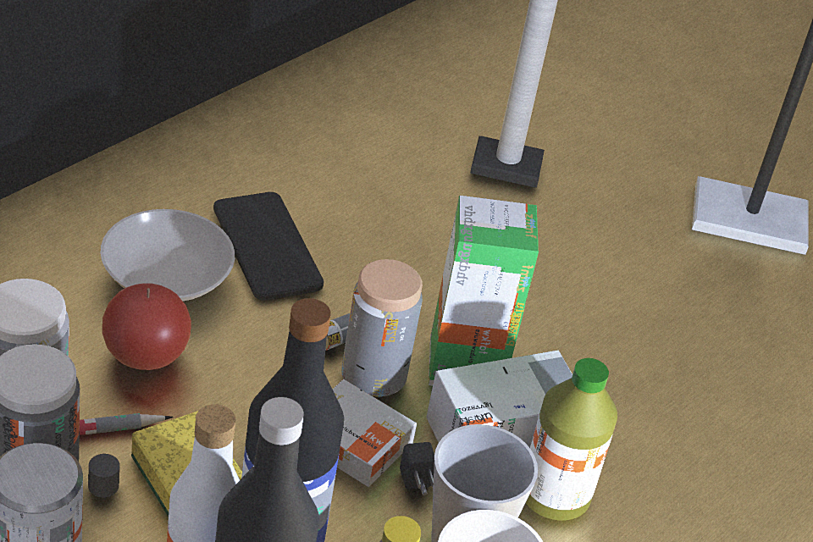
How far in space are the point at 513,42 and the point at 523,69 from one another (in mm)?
298

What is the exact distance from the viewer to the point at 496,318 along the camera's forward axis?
1610mm

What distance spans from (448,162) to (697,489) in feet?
1.67

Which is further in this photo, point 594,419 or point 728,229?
point 728,229

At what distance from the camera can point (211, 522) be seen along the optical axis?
1.33 m

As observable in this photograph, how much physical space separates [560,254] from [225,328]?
38.2cm

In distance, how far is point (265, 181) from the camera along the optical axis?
1.87 m

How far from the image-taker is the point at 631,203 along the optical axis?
6.321 feet

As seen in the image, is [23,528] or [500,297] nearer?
[23,528]

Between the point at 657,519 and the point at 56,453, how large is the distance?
1.816 feet

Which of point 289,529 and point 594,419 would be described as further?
point 594,419

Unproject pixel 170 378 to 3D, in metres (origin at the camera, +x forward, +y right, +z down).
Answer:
(1.633, -0.224, 0.102)

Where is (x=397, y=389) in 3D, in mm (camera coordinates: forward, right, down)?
(1651, -9, 114)

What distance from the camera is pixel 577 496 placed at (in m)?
1.55

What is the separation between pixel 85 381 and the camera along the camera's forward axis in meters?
1.62

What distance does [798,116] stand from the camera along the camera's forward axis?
2.10m

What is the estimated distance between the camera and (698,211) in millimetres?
1909

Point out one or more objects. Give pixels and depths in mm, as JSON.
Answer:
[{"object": "box", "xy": [369, 434], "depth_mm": 1576}, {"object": "jar", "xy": [382, 327], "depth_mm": 1583}]
